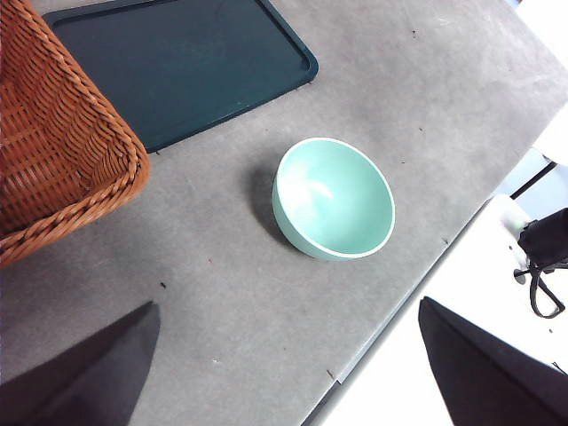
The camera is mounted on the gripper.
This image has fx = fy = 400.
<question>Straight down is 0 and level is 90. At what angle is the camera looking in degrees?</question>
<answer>34</answer>
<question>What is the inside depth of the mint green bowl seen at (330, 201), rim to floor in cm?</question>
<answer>5.2</answer>
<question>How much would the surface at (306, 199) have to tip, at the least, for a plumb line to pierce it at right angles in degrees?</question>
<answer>2</answer>
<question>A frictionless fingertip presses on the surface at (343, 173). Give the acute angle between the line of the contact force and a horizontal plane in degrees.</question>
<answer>23</answer>
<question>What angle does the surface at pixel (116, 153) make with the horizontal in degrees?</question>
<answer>63</answer>
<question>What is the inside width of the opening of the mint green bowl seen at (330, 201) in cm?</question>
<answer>11.2</answer>
